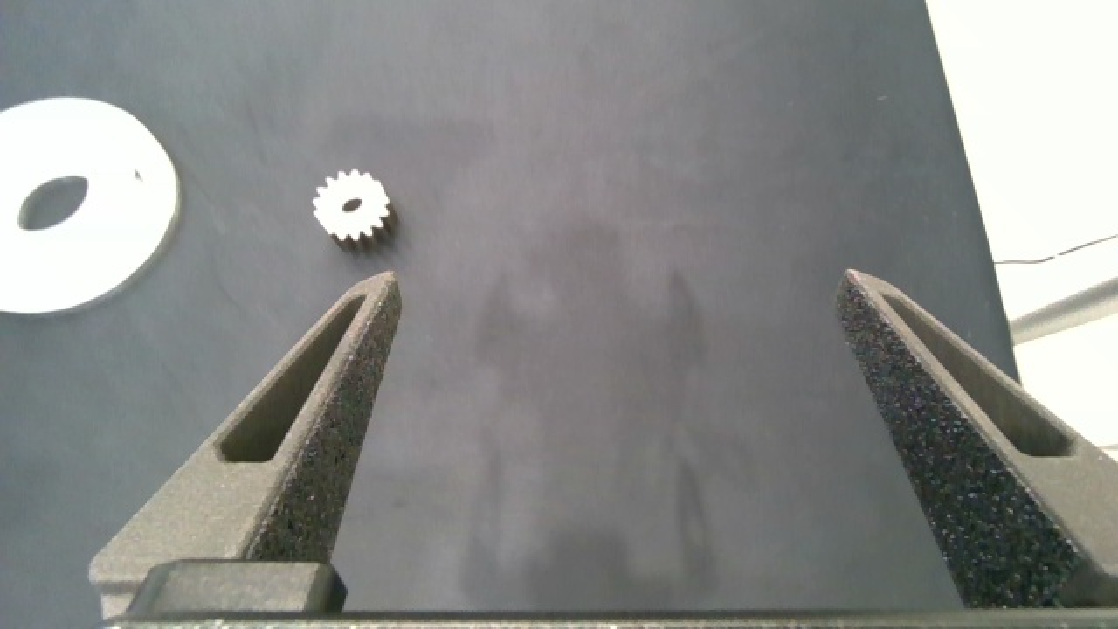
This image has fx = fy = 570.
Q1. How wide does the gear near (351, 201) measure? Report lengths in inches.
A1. 1.6

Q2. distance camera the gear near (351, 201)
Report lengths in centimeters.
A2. 34.7

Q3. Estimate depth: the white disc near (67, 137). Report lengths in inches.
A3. 14.4

